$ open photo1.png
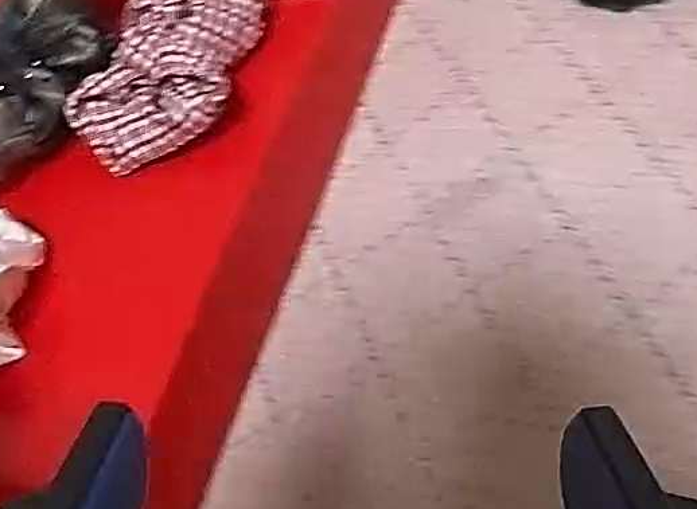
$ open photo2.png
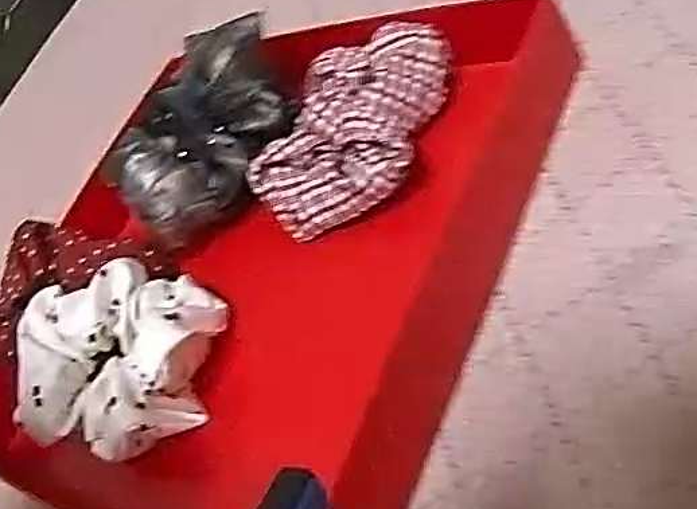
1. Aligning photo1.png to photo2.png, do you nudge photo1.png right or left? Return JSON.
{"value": "right"}
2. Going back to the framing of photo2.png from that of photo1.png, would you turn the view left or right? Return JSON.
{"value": "left"}
